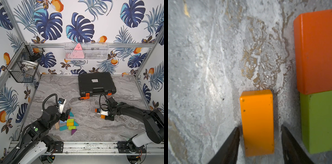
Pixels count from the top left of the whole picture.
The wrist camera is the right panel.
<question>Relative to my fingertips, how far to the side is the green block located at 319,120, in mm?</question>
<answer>Something like 54 mm right.</answer>
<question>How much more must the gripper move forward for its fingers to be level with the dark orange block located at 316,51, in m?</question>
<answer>I'd say 0.013 m.</answer>
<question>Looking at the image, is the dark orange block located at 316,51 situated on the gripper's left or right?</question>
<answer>Pretty sure it's right.</answer>
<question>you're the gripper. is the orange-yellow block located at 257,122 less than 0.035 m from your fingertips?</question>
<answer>yep</answer>
